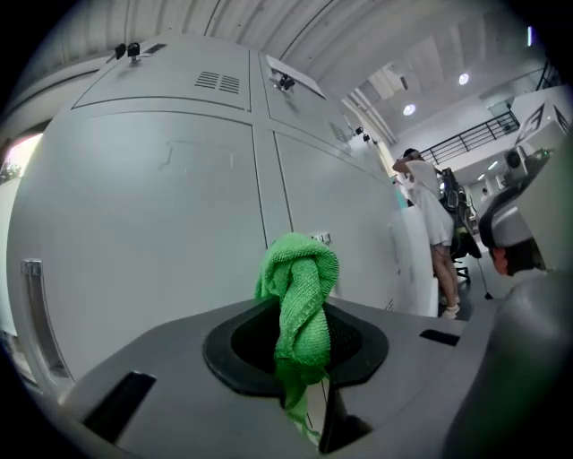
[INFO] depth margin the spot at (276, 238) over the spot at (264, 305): 0.046 m
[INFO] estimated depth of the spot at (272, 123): 0.167 m
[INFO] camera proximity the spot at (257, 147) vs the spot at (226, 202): the spot at (226, 202)
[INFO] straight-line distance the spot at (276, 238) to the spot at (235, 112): 0.169 m
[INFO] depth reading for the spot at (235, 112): 0.135 m
